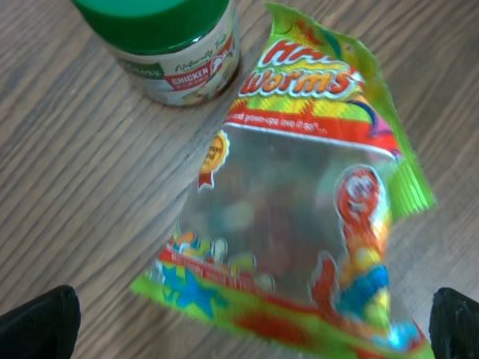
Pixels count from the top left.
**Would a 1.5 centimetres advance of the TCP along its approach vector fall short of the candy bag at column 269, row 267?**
yes

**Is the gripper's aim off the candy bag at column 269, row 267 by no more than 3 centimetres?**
yes

